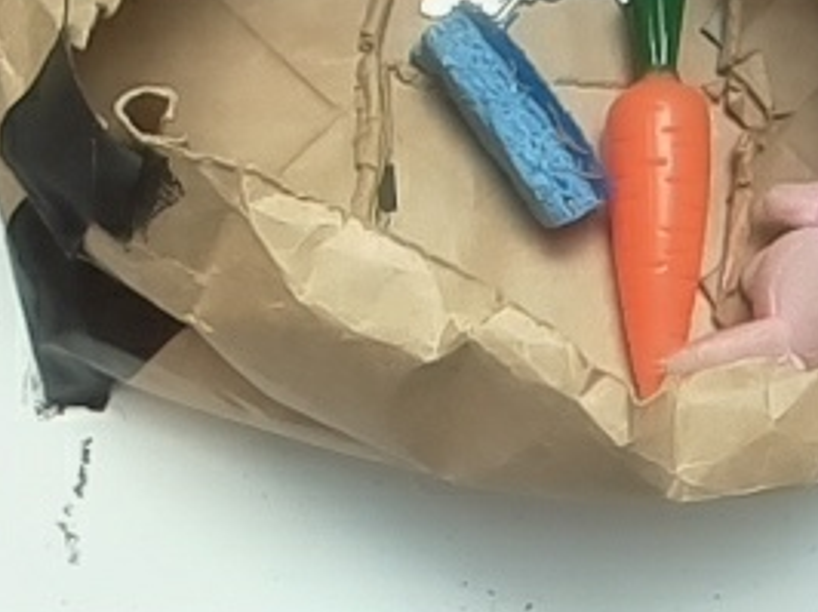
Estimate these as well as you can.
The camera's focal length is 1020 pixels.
(1) Which direction, right or left, gets the white lid over to the carrot? Return JSON.
Solution: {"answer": "right"}
(2) Which way does the white lid have to go in the picture to reach the sponge? Up or down? Return JSON.
Solution: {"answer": "up"}
(3) Moving the carrot toward the white lid: up or down, as seen in the picture? Return JSON.
Solution: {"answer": "down"}
(4) In the robot's view, is the sponge narrower than 60mm? Return JSON.
Solution: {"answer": true}
(5) Given that the carrot won't move, must the sponge go left or right to reach it? Return JSON.
Solution: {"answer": "right"}
